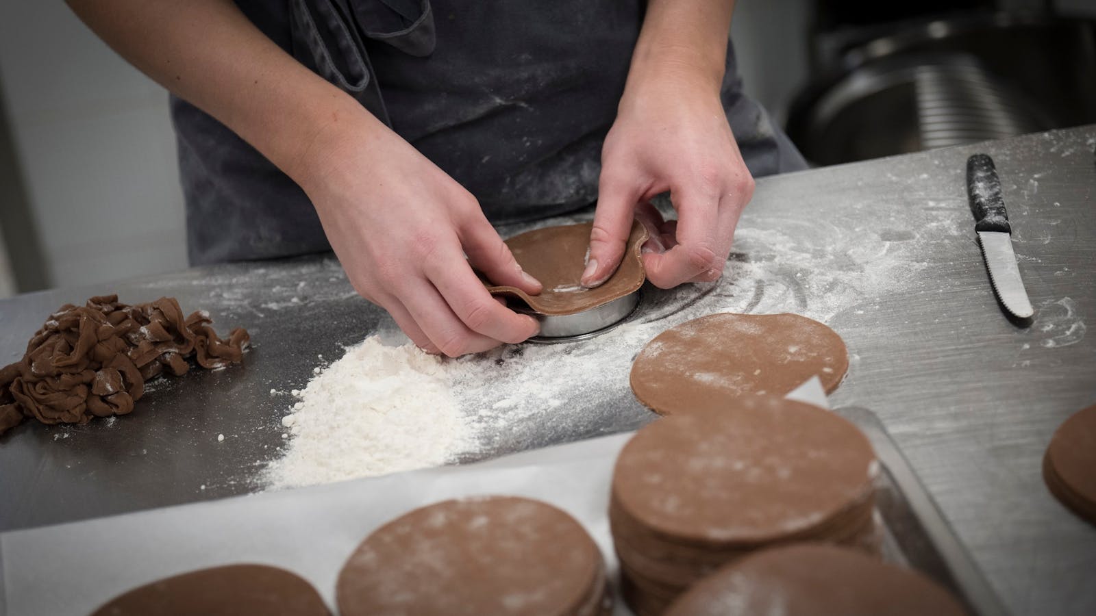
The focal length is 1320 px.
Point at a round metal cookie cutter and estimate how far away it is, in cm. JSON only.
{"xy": [583, 320], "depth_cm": 81.2}
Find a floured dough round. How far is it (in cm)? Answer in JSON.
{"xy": [746, 473], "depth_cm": 59.4}
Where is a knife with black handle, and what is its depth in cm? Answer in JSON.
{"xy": [995, 236], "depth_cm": 82.8}
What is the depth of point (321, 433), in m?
0.753
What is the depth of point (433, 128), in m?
0.938
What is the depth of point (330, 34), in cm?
89.5
